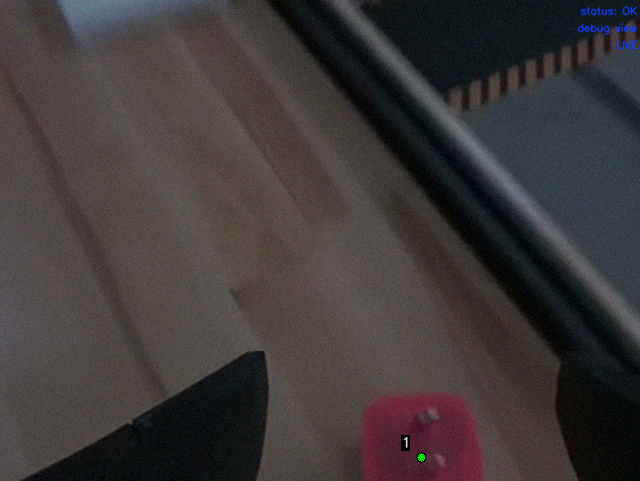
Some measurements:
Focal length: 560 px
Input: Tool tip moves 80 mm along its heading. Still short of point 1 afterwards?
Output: nope
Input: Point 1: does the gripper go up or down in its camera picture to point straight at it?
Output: down
